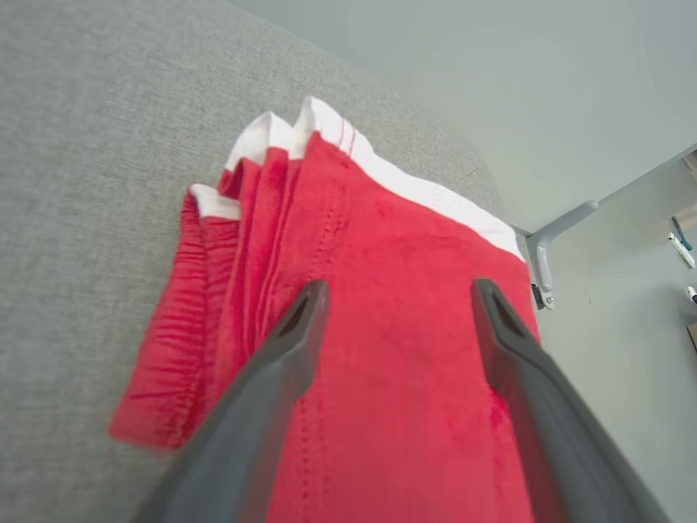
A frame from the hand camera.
camera distance difference the spot at [638, 95] vs the grey table at [29, 181]: 0.433 metres.
more remote of the spot at [112, 115] and the folded red garment at [392, 378]: The spot at [112, 115].
the spot at [539, 162] distance to camera: 0.704 metres.
the spot at [555, 126] distance from lens: 0.632 metres.
the spot at [508, 157] z-depth: 0.699 metres.
camera range to the spot at [678, 77]: 0.533 metres.
depth reading for the spot at [596, 68]: 0.536 metres.
